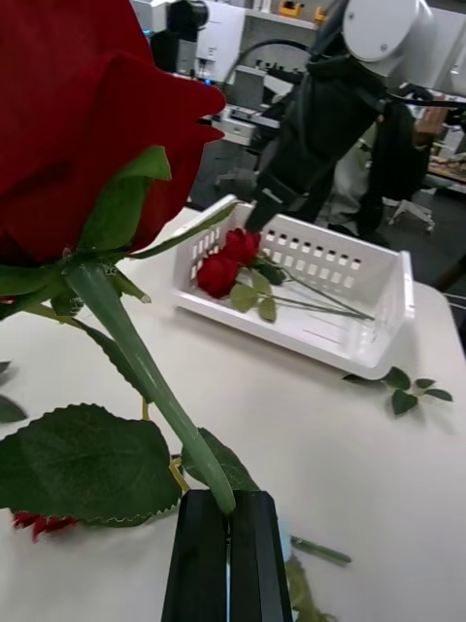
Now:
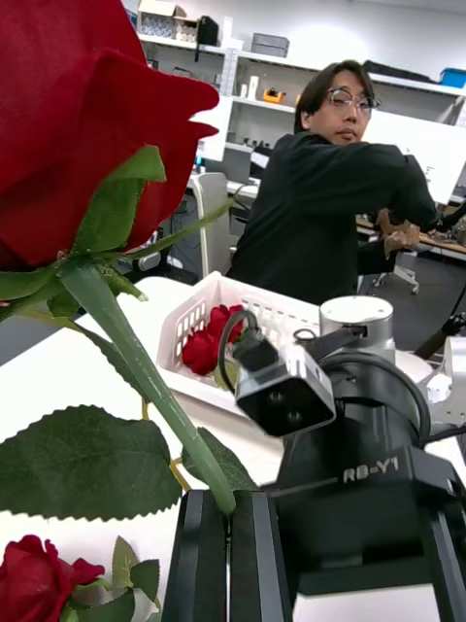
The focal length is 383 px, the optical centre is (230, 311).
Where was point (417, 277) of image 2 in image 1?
[434, 216]
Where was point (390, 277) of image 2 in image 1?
[406, 215]
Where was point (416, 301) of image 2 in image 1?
[431, 240]
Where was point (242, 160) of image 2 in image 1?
[254, 85]
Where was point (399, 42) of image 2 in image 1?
out of view
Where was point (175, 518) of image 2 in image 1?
hidden
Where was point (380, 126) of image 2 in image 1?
hidden
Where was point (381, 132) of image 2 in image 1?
hidden
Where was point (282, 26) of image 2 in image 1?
out of view
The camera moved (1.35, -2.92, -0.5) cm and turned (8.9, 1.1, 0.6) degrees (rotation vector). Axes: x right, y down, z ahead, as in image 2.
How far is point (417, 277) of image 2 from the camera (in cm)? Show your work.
In image 1: (434, 216)
Lens distortion: small
Corrected for the turn = (434, 216) rotated by (-8.9, -1.1, -0.6) degrees = (419, 276)
Parallax in x = 419 - 417 = 2 px, too small to triangulate
Depth by eye ~ 414.2 cm
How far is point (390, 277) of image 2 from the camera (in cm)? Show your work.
In image 1: (406, 215)
Lens distortion: small
Corrected for the turn = (406, 215) rotated by (-8.9, -1.1, -0.6) degrees = (392, 275)
Parallax in x = 392 - 390 = 2 px, too small to triangulate
Depth by eye ~ 396.7 cm
